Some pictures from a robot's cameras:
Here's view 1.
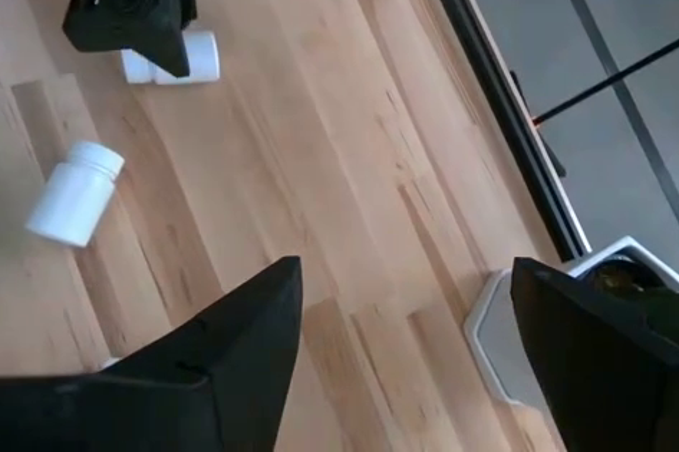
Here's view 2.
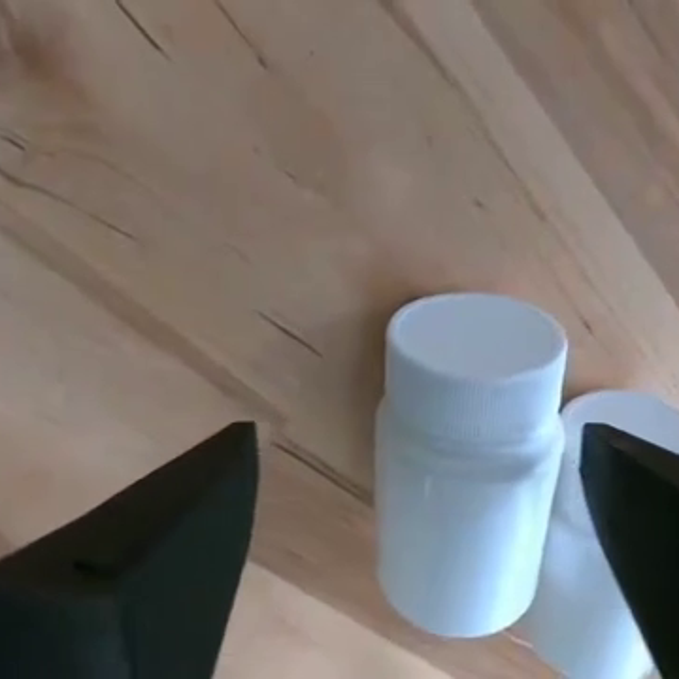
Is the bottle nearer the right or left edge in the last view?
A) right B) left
A) right
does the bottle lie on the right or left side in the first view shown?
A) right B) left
B) left
